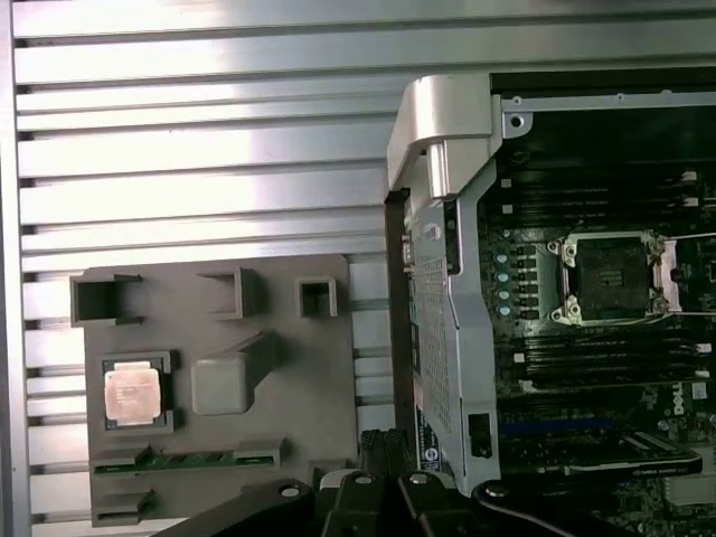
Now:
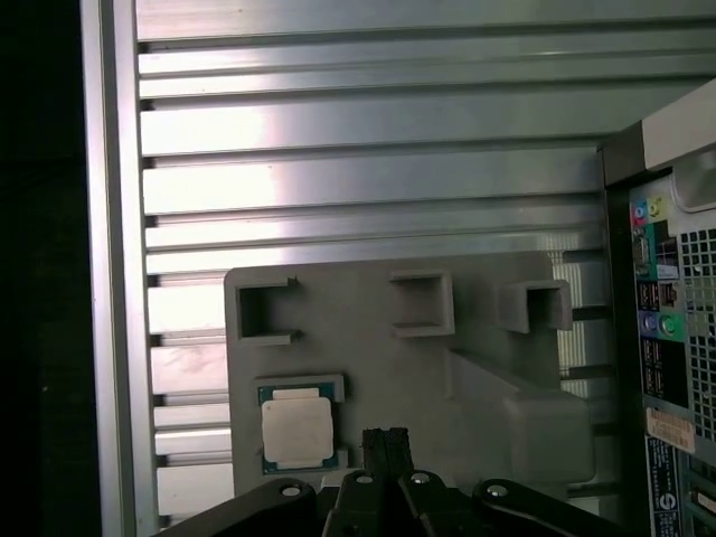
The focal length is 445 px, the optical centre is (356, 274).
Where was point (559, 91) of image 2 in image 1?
[358, 122]
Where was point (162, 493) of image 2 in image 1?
[32, 447]
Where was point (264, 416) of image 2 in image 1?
[106, 384]
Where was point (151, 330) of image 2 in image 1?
[26, 317]
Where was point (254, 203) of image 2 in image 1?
[109, 215]
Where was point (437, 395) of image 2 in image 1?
hidden
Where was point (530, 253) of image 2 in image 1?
[332, 254]
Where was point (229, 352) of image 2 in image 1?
[86, 334]
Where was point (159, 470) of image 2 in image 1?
[30, 429]
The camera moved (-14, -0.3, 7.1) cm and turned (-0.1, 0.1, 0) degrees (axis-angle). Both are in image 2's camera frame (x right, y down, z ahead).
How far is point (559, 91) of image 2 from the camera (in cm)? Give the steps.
Match in image 1: (358, 122)
Lens distortion: small
Corrected for the turn = (358, 122) rotated by (0.1, -0.1, 0) degrees = (357, 121)
Disparity in x = 357 − 559 = -202 px
Pixels from centre = 357 − 356 = 1 px
Depth = (focal length × move right − pixels from centre × move ahead) ÷ disparity = (445 × (-14) − 1 × 7.1) ÷ (-202) = (-6230 − 7.1) ÷ (-202) = -6237.1 ÷ (-202) = 30.9 cm
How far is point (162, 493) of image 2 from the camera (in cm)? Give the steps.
Match in image 1: (32, 447)
Lens distortion: small
Corrected for the turn = (32, 447) rotated by (0.1, -0.1, 0) degrees = (31, 446)
Disparity in x = 31 − 162 = -131 px
Pixels from centre = 31 − 356 = -325 px
Depth = (focal length × move right − pixels from centre × move ahead) ÷ disparity = (445 × (-14) − (-325) × 7.1) ÷ (-131) = (-6230 − (-2307.5)) ÷ (-131) = -3922.5 ÷ (-131) = 29.9 cm
